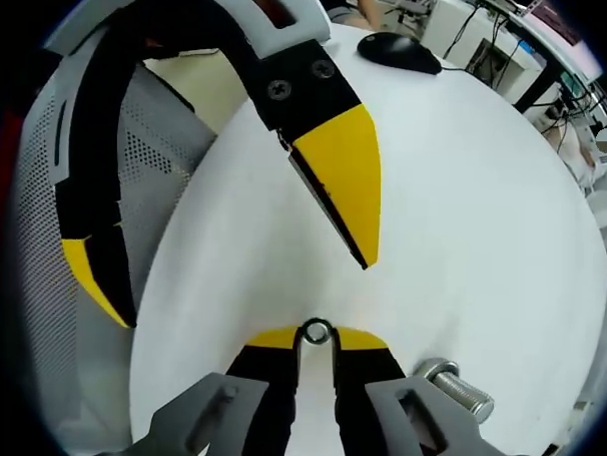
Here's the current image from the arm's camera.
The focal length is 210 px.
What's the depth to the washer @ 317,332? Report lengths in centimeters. That's 12.3 centimeters.
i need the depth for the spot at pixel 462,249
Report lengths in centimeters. Looks like 13.3 centimeters.
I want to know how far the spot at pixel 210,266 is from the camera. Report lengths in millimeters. Approximately 140 millimeters.
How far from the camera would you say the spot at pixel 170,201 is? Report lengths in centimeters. That's 16.2 centimeters.
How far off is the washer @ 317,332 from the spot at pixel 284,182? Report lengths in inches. Somewhere around 4.1 inches.
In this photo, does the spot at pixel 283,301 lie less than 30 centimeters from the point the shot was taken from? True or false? true
